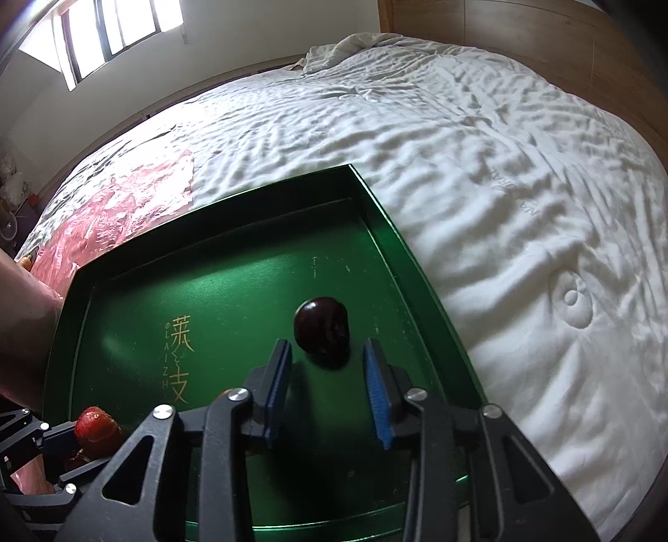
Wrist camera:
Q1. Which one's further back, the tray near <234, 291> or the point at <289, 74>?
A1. point at <289, 74>

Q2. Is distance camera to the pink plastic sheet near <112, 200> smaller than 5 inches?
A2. No

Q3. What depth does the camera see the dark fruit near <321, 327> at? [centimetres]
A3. 11.9

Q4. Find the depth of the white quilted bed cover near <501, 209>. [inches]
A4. 6.6

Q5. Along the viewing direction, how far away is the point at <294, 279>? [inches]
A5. 6.6

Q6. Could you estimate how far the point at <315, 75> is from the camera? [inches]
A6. 26.3

